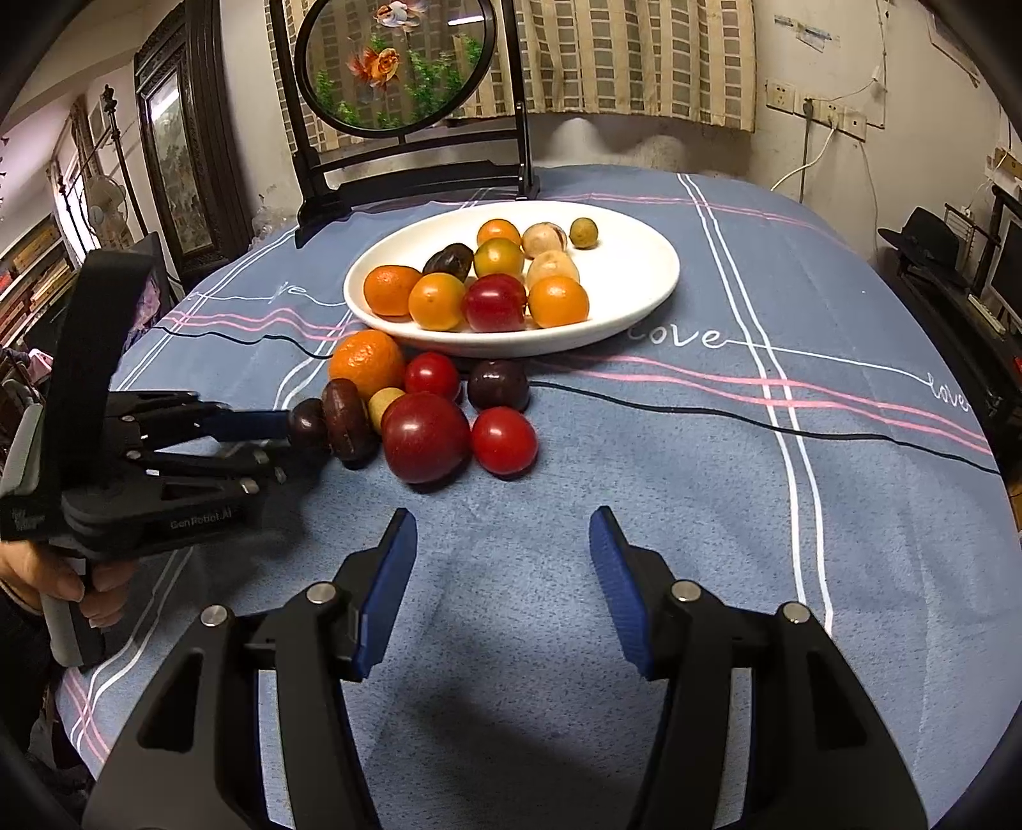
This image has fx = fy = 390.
**What does the red cherry tomato at (505, 445) measure across? Give it in mm.**
29 mm.

**What's the range from the camera to the red cherry tomato at (505, 445)? Give it in mm.**
169 mm.

**i need the depth for the dark brown fruit at (349, 430)
Give it in mm.**
174 mm.

**What distance separates the white plate from the camera? Give it in mm.**
283 mm.

